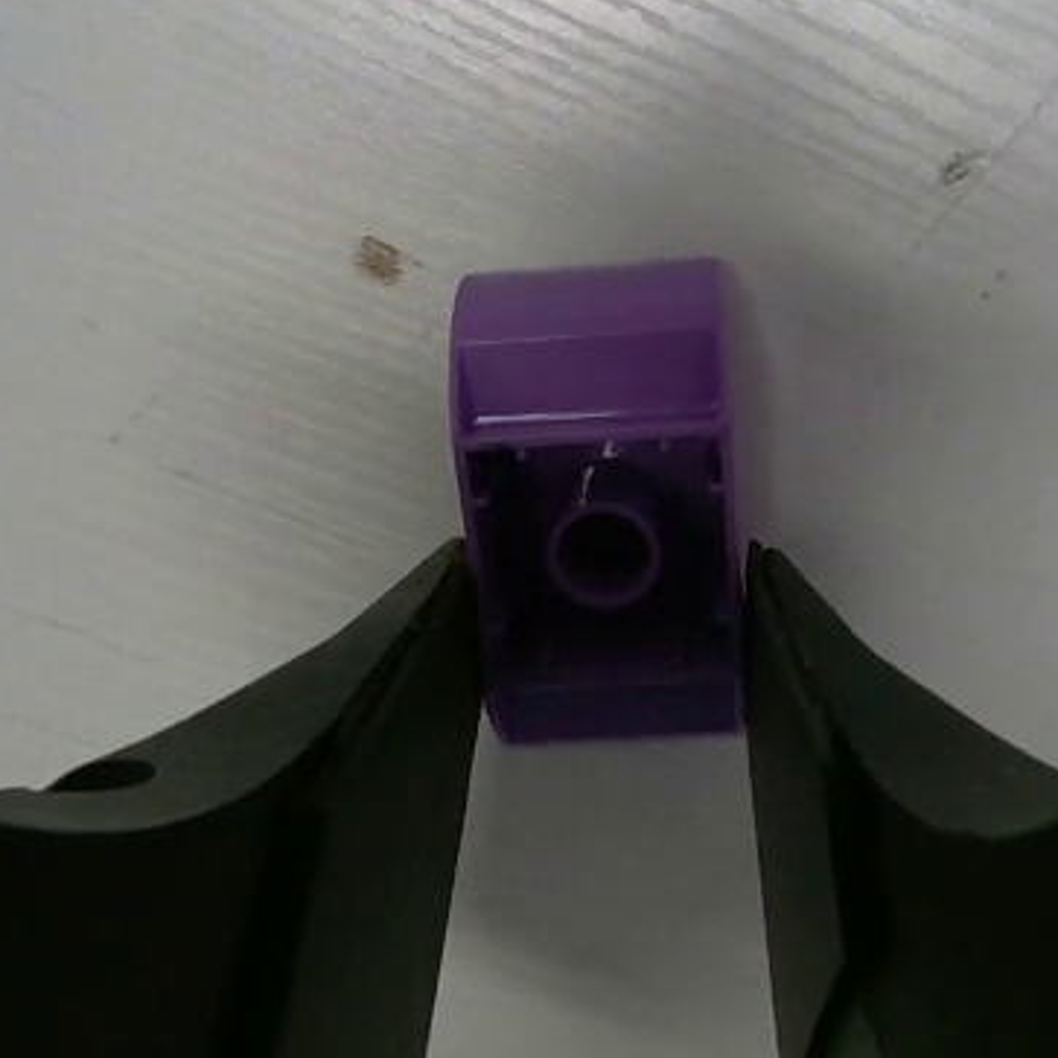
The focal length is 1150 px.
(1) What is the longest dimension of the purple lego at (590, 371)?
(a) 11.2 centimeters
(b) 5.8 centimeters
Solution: (b) 5.8 centimeters
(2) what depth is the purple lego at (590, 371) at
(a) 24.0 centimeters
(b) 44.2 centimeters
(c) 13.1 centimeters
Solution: (c) 13.1 centimeters
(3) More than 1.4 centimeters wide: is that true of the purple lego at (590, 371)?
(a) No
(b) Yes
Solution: (b) Yes
